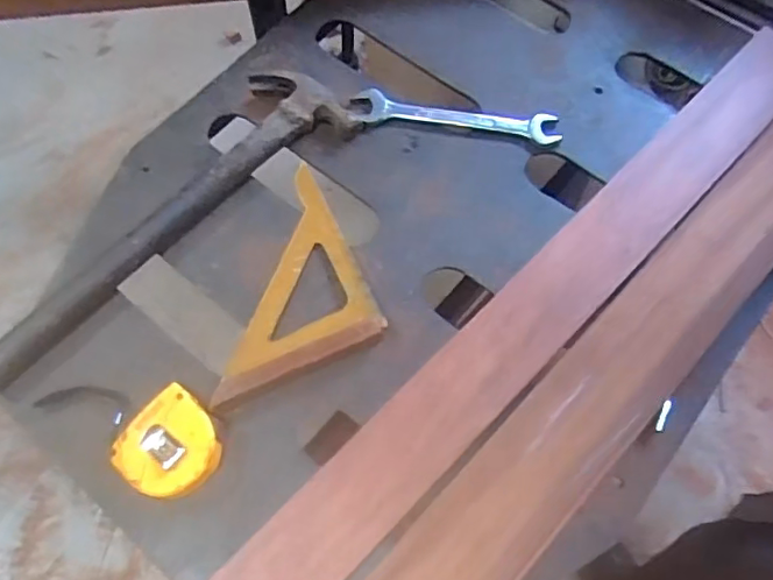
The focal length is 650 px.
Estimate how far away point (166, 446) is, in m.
0.448
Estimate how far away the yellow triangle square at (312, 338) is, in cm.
51.1
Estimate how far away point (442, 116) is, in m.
0.580
